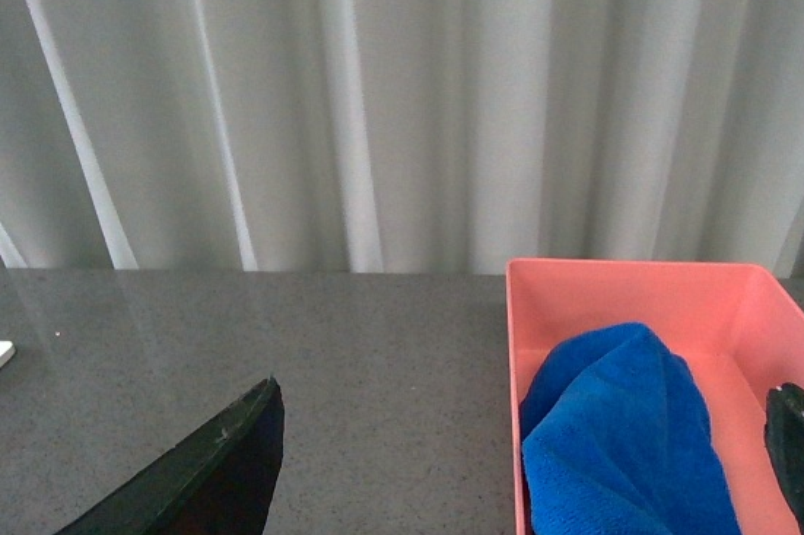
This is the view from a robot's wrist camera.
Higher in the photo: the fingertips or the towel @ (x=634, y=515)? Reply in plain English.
In the photo, the fingertips appear higher than the towel @ (x=634, y=515).
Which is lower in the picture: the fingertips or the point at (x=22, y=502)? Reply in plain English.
In the picture, the point at (x=22, y=502) appears lower than the fingertips.
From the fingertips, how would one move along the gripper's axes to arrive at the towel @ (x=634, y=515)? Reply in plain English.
Looks like 8.1 centimetres right, 20.1 centimetres down and 12.7 centimetres forward.
